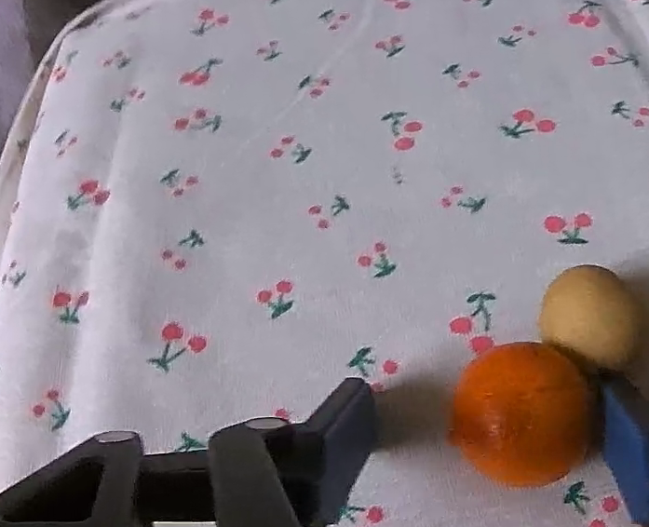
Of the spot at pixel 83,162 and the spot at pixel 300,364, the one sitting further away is the spot at pixel 83,162.
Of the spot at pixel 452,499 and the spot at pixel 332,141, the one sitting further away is the spot at pixel 332,141.
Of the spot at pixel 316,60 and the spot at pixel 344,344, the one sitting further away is the spot at pixel 316,60.
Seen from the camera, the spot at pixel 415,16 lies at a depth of 26.4 centimeters.
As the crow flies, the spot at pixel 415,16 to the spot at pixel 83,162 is 14.1 centimeters.
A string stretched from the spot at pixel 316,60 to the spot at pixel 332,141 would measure 4.5 centimeters.
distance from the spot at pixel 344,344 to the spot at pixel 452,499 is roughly 5.1 centimeters
